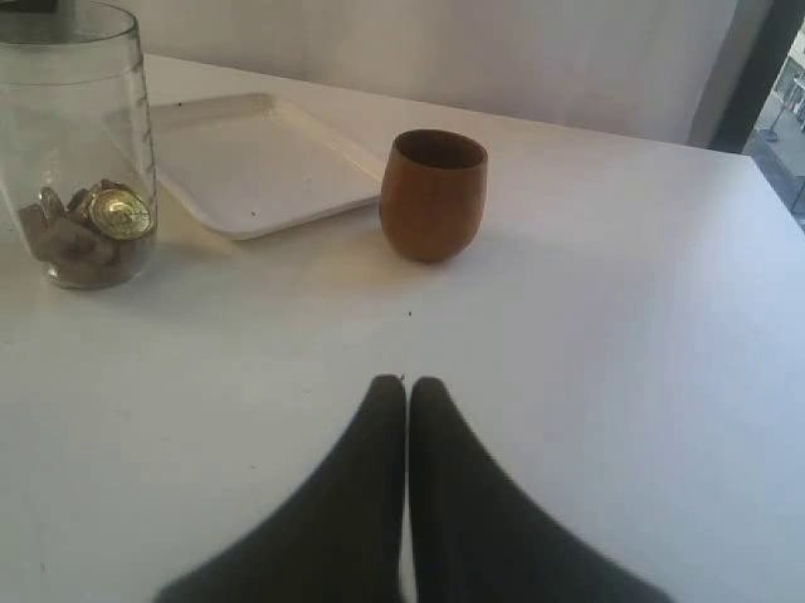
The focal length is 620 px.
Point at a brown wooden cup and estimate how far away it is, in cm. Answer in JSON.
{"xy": [434, 182], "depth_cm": 39.7}
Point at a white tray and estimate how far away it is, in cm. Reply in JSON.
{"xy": [253, 166], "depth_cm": 53.4}
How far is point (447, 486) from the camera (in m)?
0.079
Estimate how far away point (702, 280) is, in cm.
47.0
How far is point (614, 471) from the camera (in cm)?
31.2
